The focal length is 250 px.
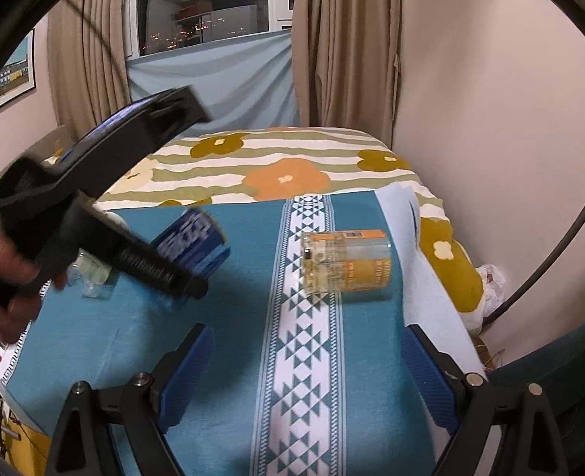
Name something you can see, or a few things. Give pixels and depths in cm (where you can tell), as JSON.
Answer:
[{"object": "flowered striped blanket", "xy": [280, 167], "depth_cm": 86.3}, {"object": "orange-labelled clear cup", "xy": [347, 261]}]

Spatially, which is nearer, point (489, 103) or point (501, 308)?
point (501, 308)

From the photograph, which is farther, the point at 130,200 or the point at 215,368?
the point at 130,200

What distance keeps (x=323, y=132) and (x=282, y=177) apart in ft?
1.565

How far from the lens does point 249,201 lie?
0.722 meters

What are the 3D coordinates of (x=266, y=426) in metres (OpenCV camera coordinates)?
(-0.023, 0.144, 0.151)

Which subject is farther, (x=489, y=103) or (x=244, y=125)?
(x=244, y=125)

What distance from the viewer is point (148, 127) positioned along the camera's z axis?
10.2 centimetres

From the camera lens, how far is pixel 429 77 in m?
0.775

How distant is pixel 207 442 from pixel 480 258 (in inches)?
32.86

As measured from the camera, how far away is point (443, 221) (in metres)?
0.499

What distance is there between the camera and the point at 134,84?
45.00 inches

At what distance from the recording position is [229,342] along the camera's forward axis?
21.0 centimetres

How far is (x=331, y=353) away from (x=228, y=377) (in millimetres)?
93

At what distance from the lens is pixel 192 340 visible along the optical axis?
9.2 centimetres

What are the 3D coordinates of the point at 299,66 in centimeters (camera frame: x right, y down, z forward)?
(2.7, -94.1, 112.2)

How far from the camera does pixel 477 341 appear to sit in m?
0.558

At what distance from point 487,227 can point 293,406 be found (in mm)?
755
